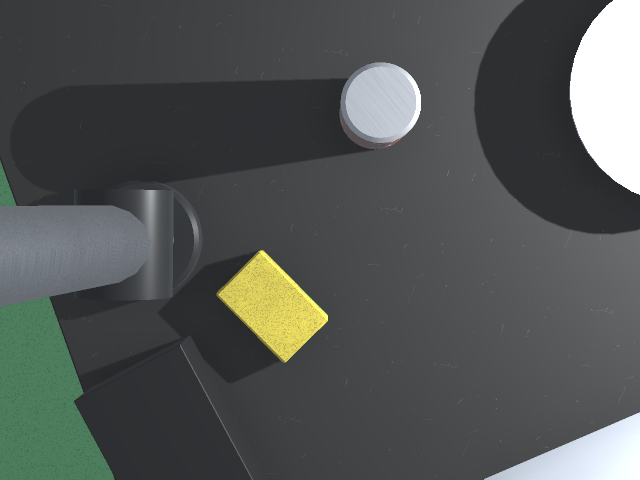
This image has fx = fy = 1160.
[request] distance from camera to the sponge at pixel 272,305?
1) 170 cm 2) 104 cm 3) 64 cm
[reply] 2
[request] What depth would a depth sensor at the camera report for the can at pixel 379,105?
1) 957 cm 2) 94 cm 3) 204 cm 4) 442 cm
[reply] 2
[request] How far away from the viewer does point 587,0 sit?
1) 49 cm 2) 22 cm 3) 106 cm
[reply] 3
